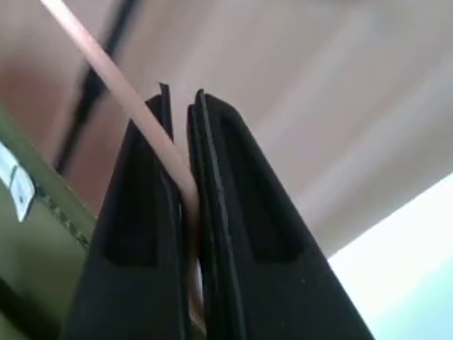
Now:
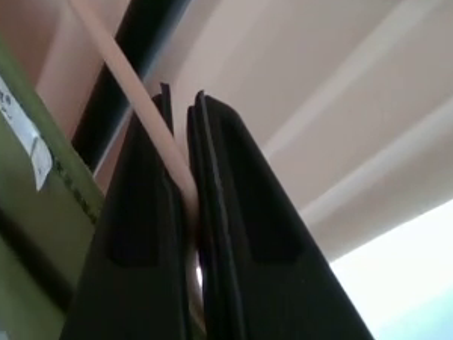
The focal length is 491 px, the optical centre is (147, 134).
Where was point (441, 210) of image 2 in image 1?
[411, 215]
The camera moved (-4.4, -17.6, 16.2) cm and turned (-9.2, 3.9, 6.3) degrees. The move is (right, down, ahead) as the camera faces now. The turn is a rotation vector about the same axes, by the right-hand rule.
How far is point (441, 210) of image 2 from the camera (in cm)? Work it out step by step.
Same point in image 1: (411, 215)
Lens distortion: small
Without the rotation = (411, 215) rotated by (9.2, -3.9, -6.3) degrees = (370, 108)
Parallax in y = 108 - 210 = -102 px
Pixels from centre = 108 - 134 = -26 px
Depth = (focal length * move down - pixels from centre * move ahead) / parallax = (491 * (-17.6) - (-26) * 16.2) / (-102) = (-8641.6 - (-421.2)) / (-102) = -8220.4 / (-102) = 80.6 cm
